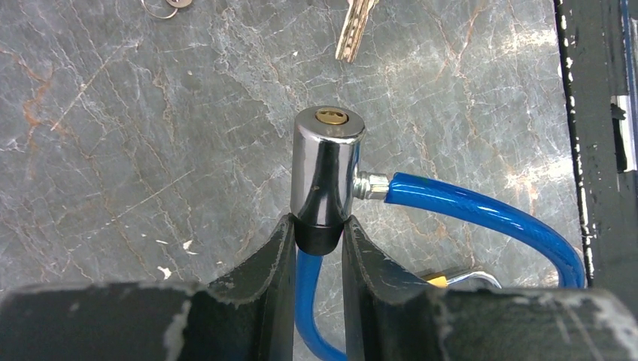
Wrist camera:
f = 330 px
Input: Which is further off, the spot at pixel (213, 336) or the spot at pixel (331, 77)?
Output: The spot at pixel (331, 77)
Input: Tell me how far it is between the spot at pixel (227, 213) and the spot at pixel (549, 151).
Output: 0.27m
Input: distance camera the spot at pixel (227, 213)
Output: 0.24m
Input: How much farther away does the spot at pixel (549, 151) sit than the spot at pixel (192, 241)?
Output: 0.05m
